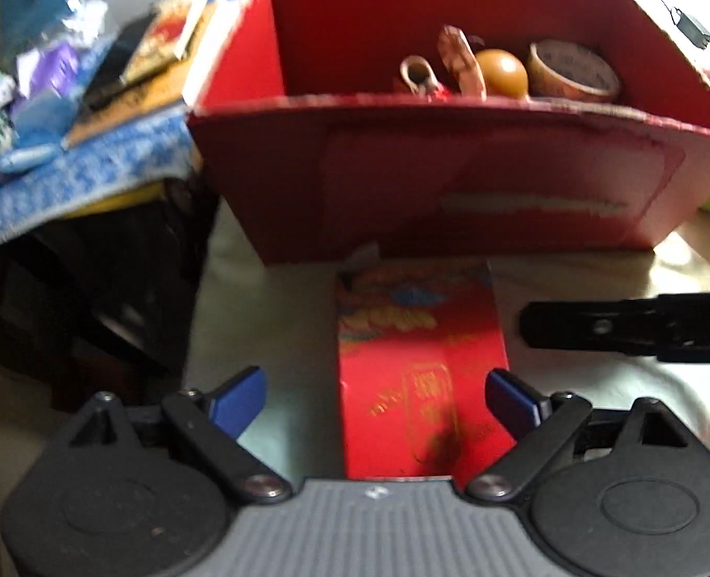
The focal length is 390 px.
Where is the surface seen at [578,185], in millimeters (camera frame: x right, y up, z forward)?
(116, 54, 173)

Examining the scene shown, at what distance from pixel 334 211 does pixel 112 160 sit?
302 millimetres

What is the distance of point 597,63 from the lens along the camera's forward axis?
0.832 ft

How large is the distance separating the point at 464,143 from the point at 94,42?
729 millimetres

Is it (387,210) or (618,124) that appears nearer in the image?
(618,124)

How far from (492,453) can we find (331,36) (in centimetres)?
32.2

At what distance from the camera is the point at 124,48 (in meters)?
0.368

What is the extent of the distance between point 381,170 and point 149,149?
293 mm

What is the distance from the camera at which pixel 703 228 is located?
242 mm

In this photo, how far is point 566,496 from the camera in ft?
0.170

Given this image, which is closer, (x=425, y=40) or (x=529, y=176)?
(x=529, y=176)

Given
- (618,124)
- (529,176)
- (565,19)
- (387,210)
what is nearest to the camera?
(618,124)

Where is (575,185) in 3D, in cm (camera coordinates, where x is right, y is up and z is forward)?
(11.4, 5.3, 17.3)

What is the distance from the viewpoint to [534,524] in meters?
0.047

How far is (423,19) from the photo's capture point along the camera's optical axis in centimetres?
25.9

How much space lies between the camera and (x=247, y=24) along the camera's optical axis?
0.187 metres

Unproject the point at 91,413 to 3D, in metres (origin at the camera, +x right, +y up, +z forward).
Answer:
(-0.070, -0.033, 0.081)

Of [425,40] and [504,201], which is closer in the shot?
[504,201]

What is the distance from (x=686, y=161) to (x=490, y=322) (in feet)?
0.480

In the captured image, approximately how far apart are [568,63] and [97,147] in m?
0.499

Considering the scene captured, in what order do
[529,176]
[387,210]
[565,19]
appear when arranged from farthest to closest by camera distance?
[565,19]
[387,210]
[529,176]

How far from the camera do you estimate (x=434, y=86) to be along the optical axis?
0.251 m

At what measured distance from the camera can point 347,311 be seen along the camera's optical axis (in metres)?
0.195
